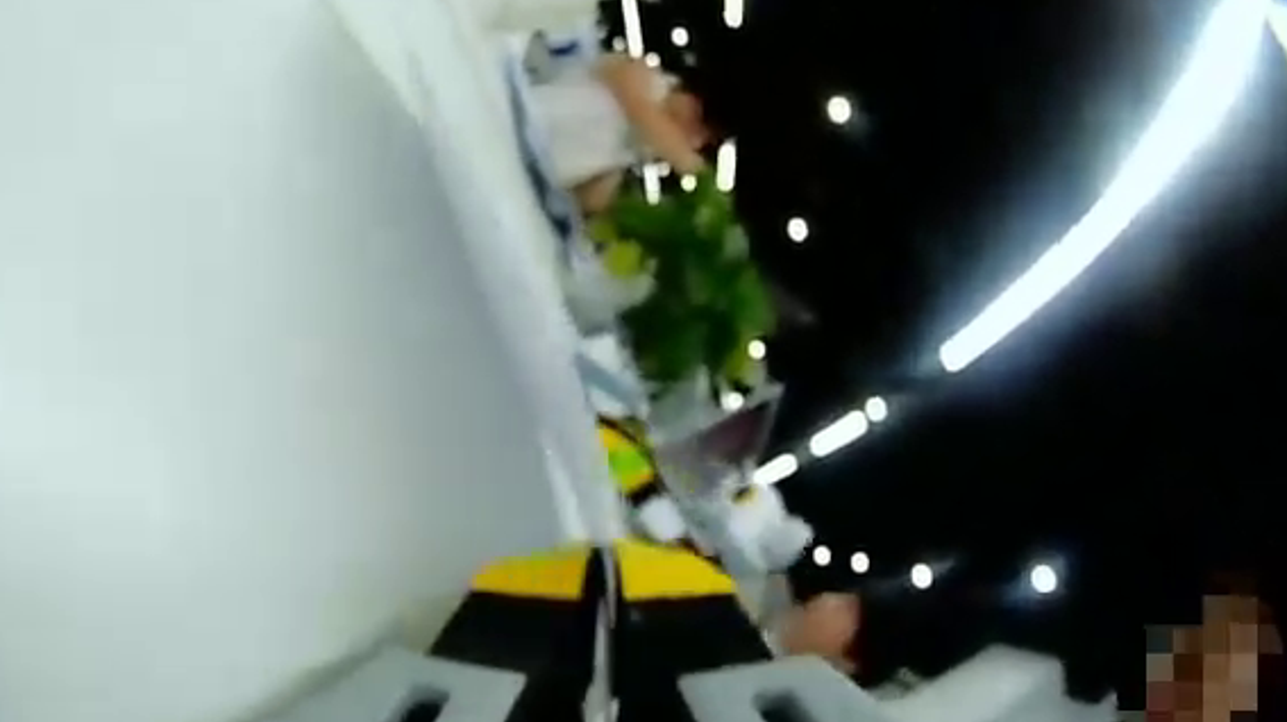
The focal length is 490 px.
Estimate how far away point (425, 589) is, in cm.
9.5
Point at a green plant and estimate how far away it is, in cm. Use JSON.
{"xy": [709, 307], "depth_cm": 60.6}
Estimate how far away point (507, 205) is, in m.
0.38
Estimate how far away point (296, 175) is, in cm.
8.9
